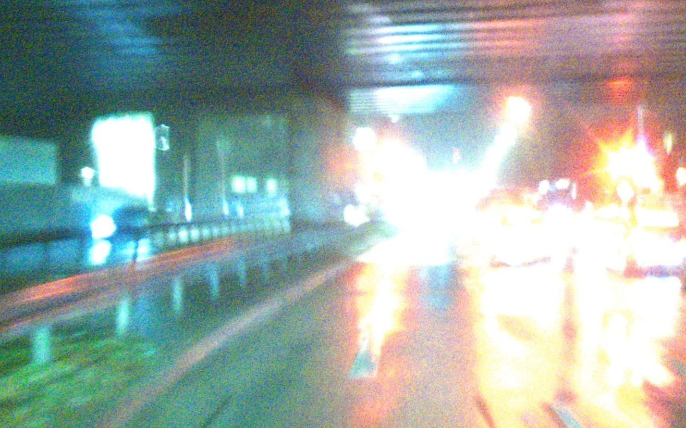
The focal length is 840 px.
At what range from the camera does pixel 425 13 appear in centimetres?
1624

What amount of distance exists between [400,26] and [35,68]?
36.3 feet

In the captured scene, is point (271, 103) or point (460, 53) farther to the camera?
point (271, 103)

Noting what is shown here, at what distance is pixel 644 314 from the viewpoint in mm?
12668

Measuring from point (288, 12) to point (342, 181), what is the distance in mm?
16544

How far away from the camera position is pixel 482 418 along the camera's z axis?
6427 mm

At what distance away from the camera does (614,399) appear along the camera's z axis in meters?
7.03

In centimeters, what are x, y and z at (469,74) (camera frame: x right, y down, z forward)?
(360, -380, 2377)

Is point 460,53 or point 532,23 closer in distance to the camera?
point 532,23

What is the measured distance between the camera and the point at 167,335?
938 centimetres

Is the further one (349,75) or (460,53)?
(349,75)

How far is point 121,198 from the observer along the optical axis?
2439 inches

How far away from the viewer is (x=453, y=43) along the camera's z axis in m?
19.2

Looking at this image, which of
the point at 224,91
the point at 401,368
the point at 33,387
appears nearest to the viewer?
the point at 33,387

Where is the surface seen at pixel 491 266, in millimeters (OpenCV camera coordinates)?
(4086, 1392, 23021)

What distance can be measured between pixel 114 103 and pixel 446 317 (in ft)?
73.1

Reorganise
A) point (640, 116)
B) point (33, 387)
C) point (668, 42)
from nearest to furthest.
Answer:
point (33, 387), point (668, 42), point (640, 116)

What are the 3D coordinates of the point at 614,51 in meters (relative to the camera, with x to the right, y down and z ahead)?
(6.57, -3.76, 20.04)

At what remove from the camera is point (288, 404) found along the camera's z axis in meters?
6.90

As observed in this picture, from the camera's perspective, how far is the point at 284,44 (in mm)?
19398

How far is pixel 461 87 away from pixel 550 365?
64.1ft

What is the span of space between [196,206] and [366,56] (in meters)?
59.6

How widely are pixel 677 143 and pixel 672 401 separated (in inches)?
2038
